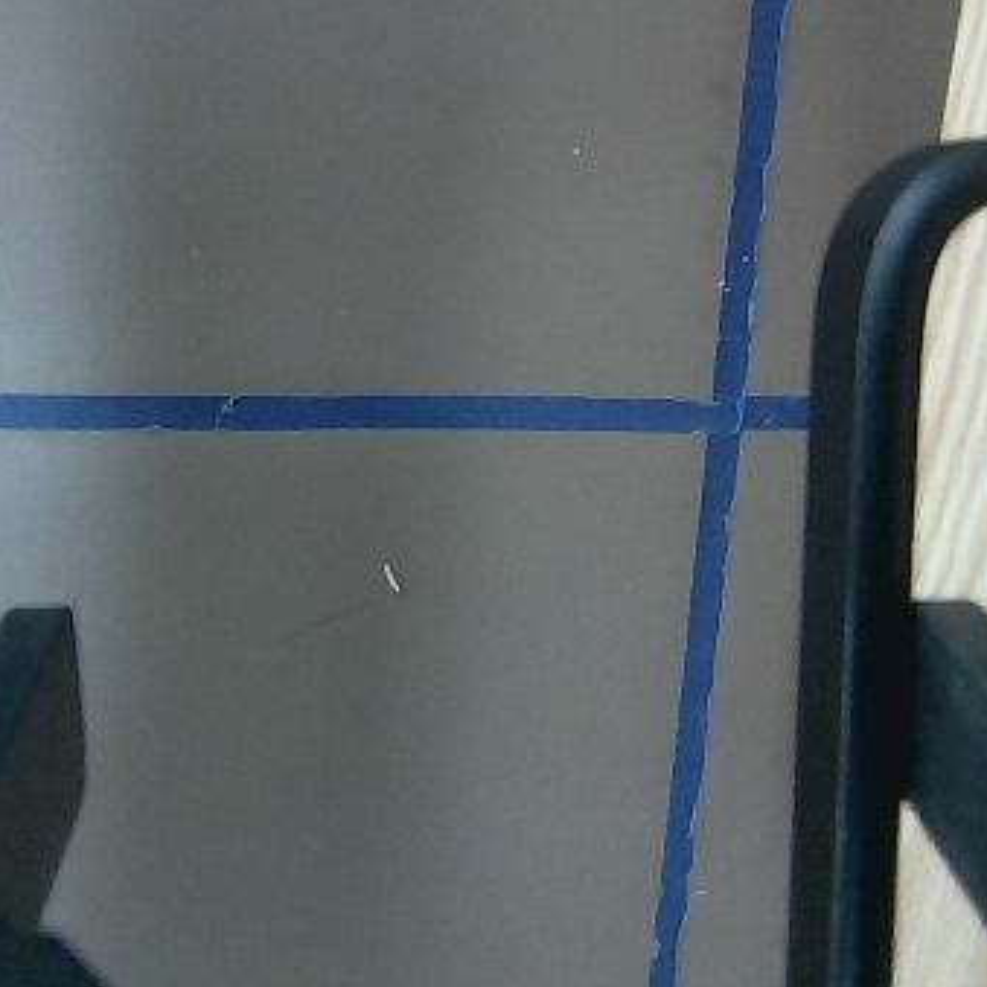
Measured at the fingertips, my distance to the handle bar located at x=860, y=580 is 4.4 centimetres.
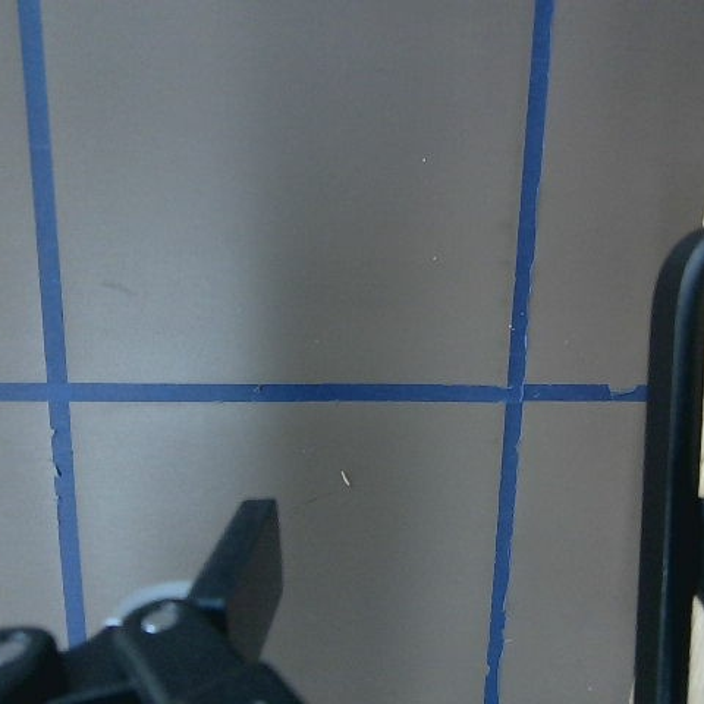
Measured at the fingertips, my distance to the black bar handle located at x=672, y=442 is 4.8 centimetres.
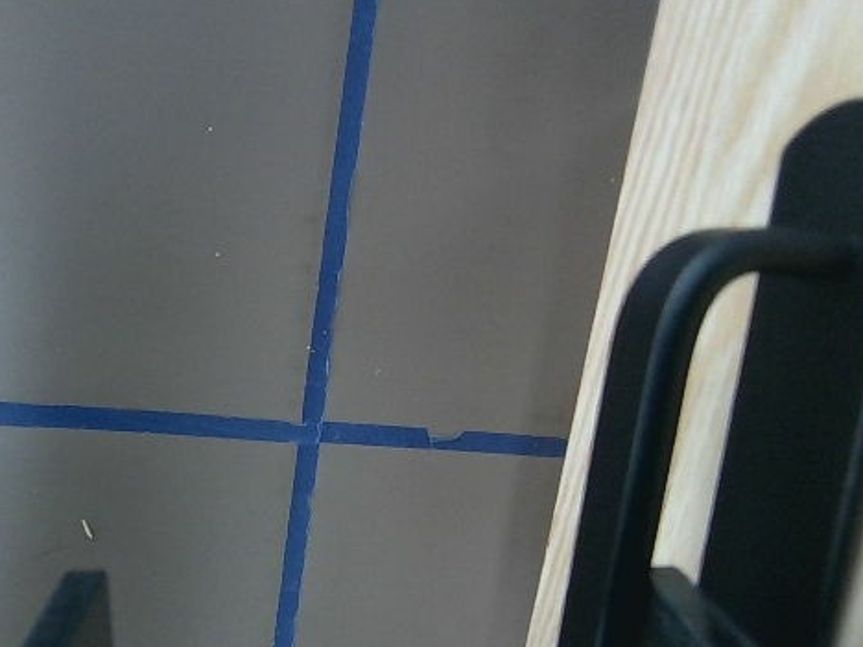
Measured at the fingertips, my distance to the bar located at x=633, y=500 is 5.3 centimetres.
